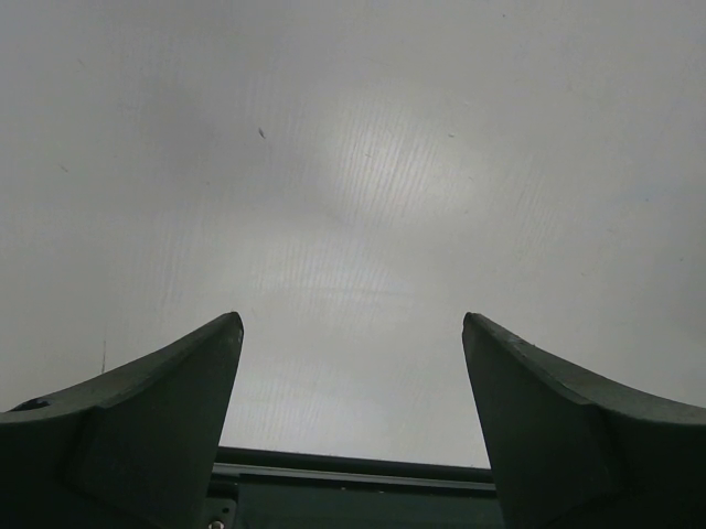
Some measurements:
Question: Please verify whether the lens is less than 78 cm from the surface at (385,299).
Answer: yep

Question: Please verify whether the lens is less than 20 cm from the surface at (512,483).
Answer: yep

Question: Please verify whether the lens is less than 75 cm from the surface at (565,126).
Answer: yep

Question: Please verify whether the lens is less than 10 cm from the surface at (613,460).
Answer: yep

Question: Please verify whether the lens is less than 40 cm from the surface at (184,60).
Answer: yep

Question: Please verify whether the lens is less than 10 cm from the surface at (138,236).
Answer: nope

